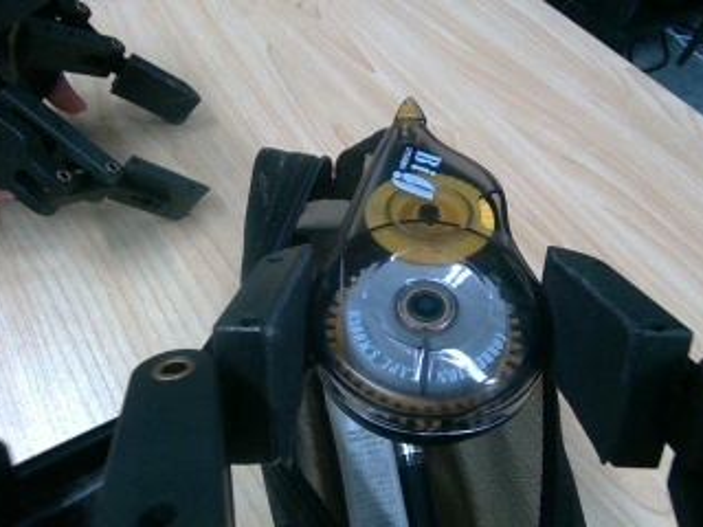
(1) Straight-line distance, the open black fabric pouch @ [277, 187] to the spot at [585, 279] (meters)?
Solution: That's roughly 0.116 m.
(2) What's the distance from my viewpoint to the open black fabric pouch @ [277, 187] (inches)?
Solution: It's roughly 6.7 in from the lens.
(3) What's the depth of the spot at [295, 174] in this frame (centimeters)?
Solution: I'd say 17.6 cm.
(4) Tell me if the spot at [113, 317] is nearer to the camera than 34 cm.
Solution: yes
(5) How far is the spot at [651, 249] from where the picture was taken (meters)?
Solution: It's about 0.262 m away.
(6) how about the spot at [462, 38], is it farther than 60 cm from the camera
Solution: no
